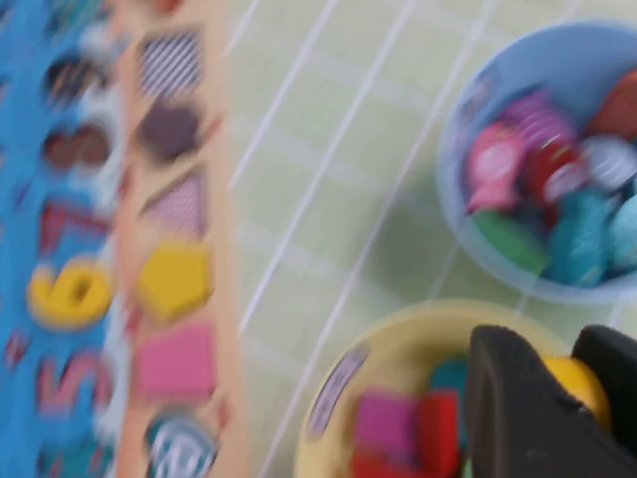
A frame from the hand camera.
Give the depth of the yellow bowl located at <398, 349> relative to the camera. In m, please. 0.281 meters
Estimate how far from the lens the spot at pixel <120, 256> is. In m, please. 0.333 meters
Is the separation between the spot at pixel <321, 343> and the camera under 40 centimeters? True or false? true
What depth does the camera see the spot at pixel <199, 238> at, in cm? 33.3 centimeters
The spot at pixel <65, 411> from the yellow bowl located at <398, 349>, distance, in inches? 6.9 inches
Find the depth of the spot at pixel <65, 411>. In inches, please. 12.4 inches
